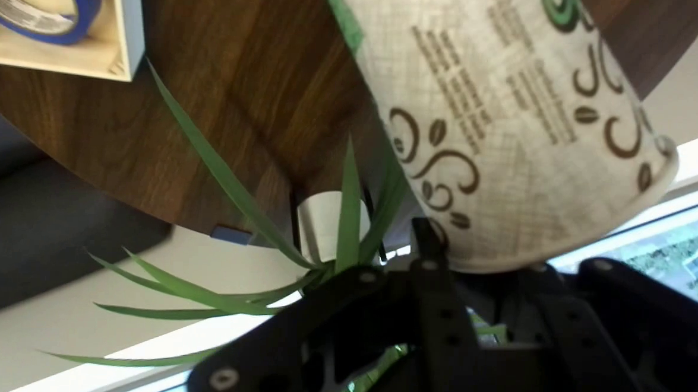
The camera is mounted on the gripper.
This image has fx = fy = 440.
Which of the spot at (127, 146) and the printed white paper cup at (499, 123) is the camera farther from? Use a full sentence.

When the spot at (127, 146) and the printed white paper cup at (499, 123) are compared by camera distance, the farther is the spot at (127, 146).

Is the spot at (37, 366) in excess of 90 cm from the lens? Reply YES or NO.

YES.

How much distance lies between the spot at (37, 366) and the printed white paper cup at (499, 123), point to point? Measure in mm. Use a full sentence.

The vector from the spot at (37, 366) to the printed white paper cup at (499, 123) has a length of 1581 mm.

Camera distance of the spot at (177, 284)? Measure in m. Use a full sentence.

From where the picture was taken, the spot at (177, 284) is about 0.285 m away.

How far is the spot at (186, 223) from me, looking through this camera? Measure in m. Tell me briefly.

The spot at (186, 223) sits 0.568 m from the camera.

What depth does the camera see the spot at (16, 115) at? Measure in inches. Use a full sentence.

The spot at (16, 115) lies at roughly 17.2 in from the camera.

